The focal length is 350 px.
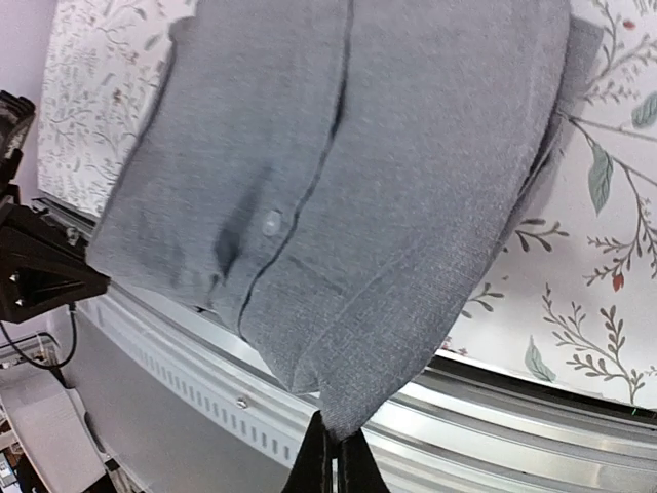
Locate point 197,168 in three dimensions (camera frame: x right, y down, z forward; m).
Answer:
(-0.081, -0.046, 0.200)

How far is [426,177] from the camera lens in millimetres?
145

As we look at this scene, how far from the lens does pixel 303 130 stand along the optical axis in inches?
6.77

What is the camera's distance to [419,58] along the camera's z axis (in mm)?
141

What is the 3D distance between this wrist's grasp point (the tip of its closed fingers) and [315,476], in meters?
0.03

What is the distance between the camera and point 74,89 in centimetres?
34.9

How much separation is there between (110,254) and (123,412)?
0.37 metres

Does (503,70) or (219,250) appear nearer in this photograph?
(503,70)

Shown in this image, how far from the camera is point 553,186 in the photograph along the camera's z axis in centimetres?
13.1

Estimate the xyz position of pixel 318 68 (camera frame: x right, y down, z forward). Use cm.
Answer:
(-0.6, -8.9, 16.1)

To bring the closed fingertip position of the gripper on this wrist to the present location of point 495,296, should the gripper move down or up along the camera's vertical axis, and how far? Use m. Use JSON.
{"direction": "up", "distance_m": 0.028}

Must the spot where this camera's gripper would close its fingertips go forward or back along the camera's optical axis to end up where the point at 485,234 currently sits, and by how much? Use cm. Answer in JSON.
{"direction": "forward", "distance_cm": 2.9}

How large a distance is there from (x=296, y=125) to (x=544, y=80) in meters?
0.12

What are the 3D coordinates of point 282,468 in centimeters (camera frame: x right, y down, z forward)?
(-4.0, 18.6, 24.8)

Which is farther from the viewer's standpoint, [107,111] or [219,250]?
[107,111]

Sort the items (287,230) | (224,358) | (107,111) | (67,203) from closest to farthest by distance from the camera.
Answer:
(287,230)
(224,358)
(107,111)
(67,203)

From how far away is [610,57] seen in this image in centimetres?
10.4

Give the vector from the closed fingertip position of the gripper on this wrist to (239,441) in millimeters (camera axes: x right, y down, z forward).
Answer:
(-82, 121, 176)

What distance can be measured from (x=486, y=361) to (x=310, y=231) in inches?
4.37

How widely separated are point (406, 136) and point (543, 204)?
6.9 centimetres

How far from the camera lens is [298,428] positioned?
0.745 ft

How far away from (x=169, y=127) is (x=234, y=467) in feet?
1.01

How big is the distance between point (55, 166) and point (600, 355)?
2.099 feet

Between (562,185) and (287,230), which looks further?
(287,230)

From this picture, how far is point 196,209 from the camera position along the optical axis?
19.7 cm

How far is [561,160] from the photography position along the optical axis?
0.13m

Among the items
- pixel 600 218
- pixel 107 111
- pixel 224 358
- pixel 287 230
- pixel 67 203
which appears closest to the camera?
pixel 600 218
